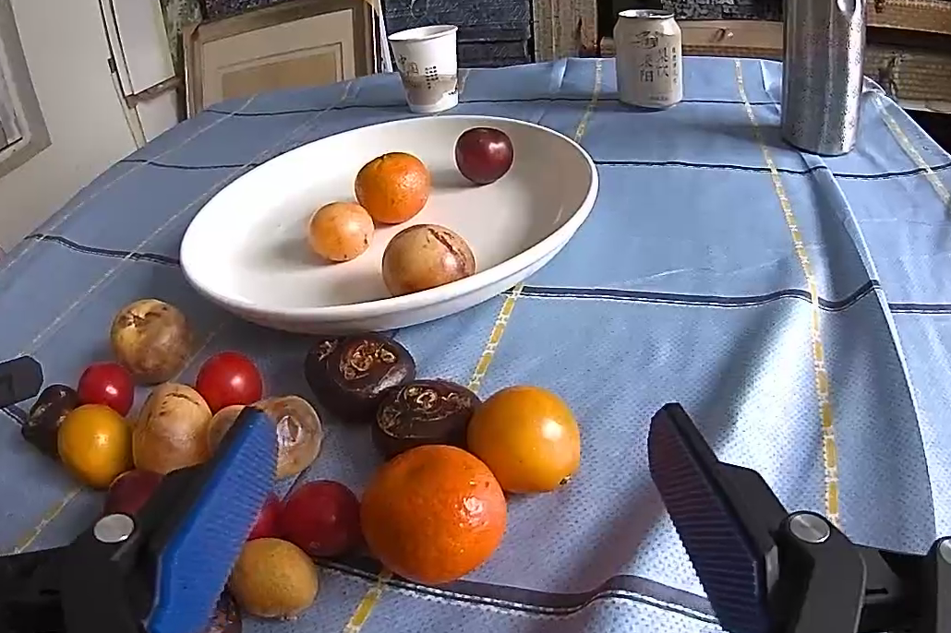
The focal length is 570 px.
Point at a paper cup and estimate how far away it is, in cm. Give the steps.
Pixel: (424, 67)
Endpoints: (396, 71), (458, 68)
Size in pixels = √((458 − 396)² + (71 − 68)²) = 62 px
Real size ≈ 6.4 cm
Depth = focal length × real size ÷ size in pixels = 570 × 6.4 ÷ 62 = 58.8 cm
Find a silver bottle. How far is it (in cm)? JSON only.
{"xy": [822, 21], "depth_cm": 34.3}
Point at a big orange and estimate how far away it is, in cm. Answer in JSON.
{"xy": [433, 512], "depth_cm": 15.1}
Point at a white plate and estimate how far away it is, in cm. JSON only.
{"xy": [268, 243], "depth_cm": 36.1}
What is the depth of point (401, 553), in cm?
14.8
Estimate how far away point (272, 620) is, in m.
0.153
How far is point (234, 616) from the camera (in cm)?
14.4
